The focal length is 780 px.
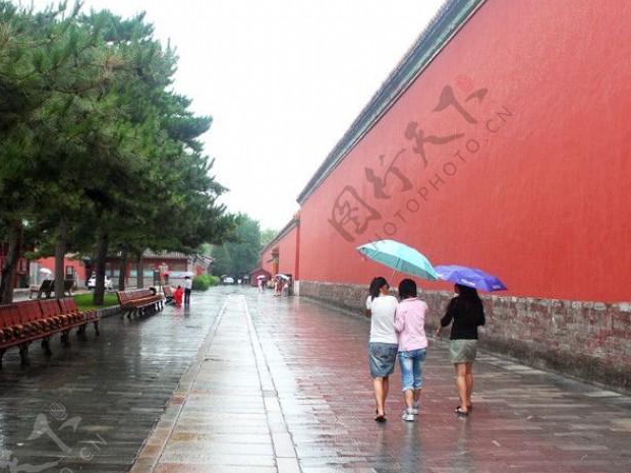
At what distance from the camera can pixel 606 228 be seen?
9512mm

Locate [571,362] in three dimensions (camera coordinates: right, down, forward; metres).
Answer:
(3.19, 1.58, 10.15)

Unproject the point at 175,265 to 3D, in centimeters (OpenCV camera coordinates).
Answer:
(-1314, 277, 7190)

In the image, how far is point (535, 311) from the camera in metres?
11.4

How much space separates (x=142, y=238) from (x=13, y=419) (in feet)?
63.9

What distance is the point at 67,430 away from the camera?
20.2 ft

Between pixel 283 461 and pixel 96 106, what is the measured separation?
4.53 m

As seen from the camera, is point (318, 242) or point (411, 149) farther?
point (318, 242)

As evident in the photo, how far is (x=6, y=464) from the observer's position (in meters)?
5.03

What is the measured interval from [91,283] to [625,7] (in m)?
42.9

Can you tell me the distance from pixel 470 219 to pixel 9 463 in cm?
1094

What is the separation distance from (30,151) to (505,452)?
190 inches

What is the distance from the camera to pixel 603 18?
31.9 ft

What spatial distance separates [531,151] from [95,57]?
6.62m

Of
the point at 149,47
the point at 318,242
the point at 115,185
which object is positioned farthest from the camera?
the point at 318,242

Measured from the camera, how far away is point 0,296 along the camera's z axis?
14.7m

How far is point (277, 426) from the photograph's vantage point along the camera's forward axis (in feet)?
22.0

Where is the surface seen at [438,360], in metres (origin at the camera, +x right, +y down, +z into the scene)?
(1.89, 1.93, 12.39)

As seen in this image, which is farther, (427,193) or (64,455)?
(427,193)

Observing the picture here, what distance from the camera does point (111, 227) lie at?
65.5 ft

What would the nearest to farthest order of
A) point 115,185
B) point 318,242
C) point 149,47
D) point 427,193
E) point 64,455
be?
point 64,455, point 115,185, point 149,47, point 427,193, point 318,242

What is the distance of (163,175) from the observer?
14766mm
